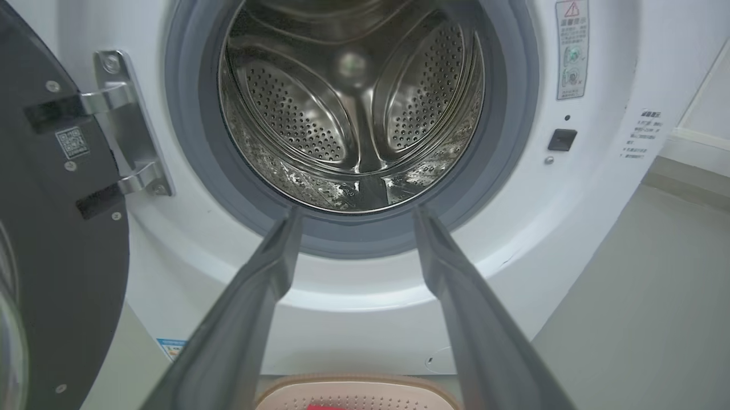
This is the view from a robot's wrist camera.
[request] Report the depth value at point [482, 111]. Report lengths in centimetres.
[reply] around 31.0 centimeters
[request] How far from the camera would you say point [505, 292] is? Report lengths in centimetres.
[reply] around 37.3 centimeters
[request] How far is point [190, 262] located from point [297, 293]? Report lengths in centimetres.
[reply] around 14.1 centimeters
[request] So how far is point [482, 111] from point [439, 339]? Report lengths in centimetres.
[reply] around 34.2 centimeters
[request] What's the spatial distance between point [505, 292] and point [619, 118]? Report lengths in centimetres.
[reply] around 24.2 centimeters
